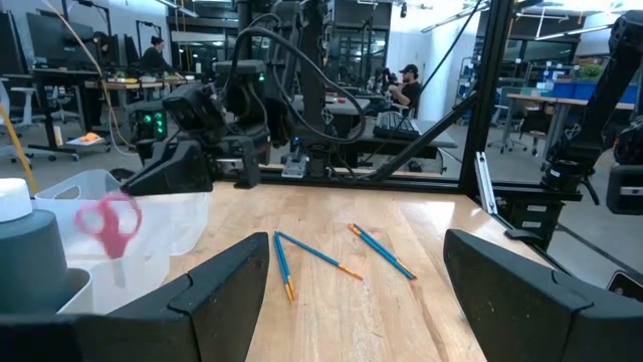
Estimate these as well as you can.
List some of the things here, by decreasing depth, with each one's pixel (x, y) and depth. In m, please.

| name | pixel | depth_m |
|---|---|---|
| computer monitor | [133, 56] | 4.777 |
| office chair | [536, 124] | 4.602 |
| office chair | [58, 100] | 3.905 |
| blue storage bin | [561, 89] | 3.617 |
| computer monitor | [52, 41] | 3.567 |
| clear plastic bin | [171, 224] | 0.412 |
| gray bottle | [33, 264] | 0.216 |

